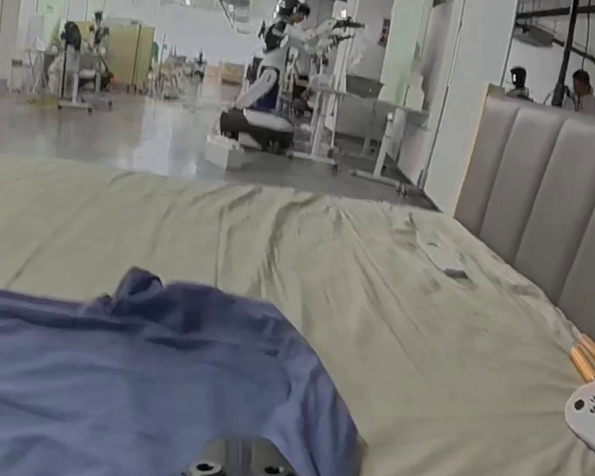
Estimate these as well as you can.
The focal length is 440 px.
distance from camera to point x=414, y=182	12.4 feet
greater camera distance (point x=207, y=192, point x=587, y=2)	Point x=587, y=2
distance from camera to point x=463, y=69	9.9 feet
point x=473, y=77 camera distance	9.2 feet
direct distance point x=94, y=144–point x=473, y=77	10.0 feet
